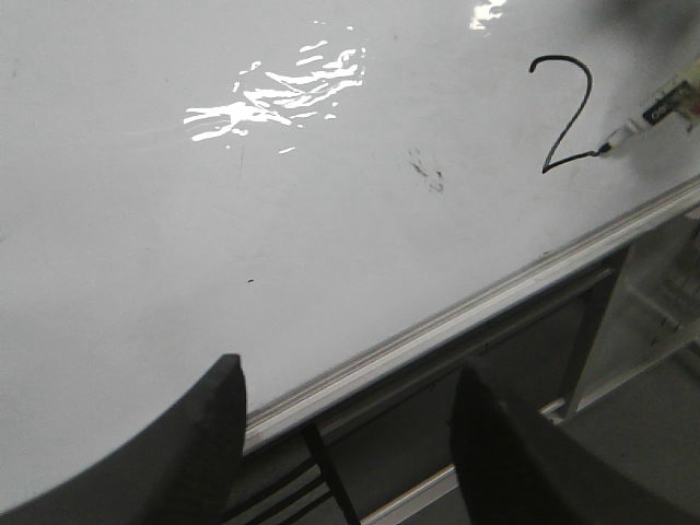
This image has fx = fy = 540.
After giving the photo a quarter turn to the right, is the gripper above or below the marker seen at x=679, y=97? Above
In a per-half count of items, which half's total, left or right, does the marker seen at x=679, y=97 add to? Right
